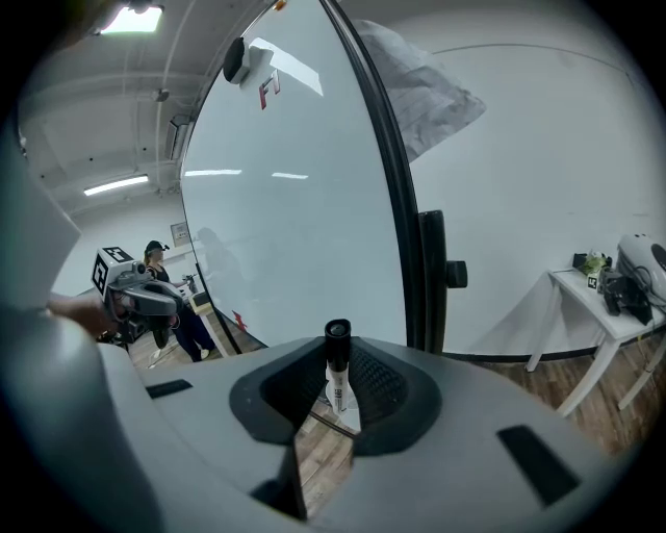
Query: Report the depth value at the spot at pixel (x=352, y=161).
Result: about 13.9 centimeters
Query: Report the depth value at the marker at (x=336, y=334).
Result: about 10.1 centimeters
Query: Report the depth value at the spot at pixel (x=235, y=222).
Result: about 31.7 centimeters
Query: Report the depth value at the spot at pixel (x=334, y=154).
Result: about 14.6 centimeters
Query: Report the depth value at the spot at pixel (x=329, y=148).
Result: about 14.7 centimeters
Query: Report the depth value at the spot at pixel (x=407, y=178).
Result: about 11.7 centimeters
